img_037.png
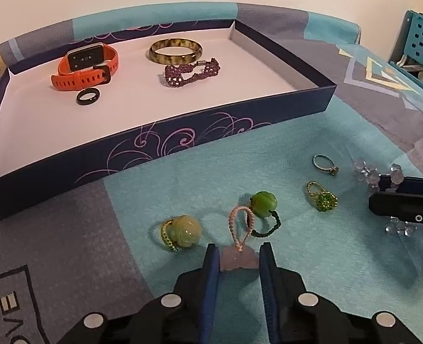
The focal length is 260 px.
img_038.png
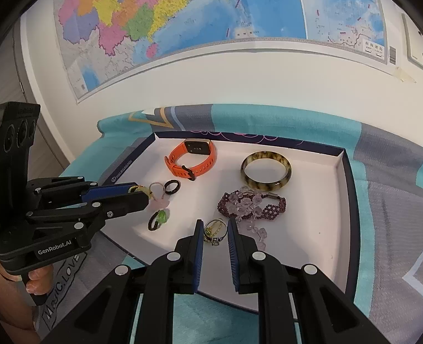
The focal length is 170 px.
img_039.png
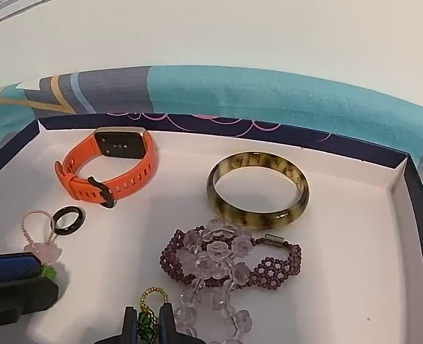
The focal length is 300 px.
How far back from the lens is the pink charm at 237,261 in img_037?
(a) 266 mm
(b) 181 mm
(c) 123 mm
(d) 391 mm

c

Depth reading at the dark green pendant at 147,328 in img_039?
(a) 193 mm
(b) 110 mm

b

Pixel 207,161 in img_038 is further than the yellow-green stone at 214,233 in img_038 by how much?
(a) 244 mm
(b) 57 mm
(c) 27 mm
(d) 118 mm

b

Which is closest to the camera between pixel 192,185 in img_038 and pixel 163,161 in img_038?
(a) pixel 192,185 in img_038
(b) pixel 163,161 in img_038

a

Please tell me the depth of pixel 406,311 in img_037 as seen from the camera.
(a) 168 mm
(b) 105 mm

b

